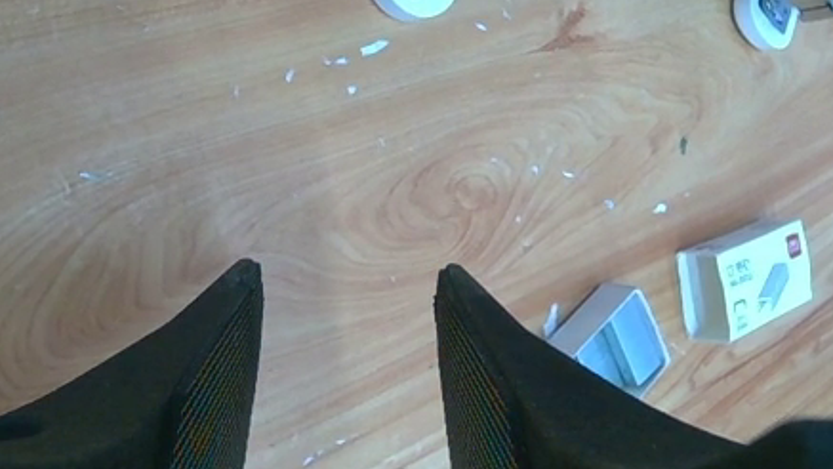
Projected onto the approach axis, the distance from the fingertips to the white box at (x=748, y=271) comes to 74 millimetres.
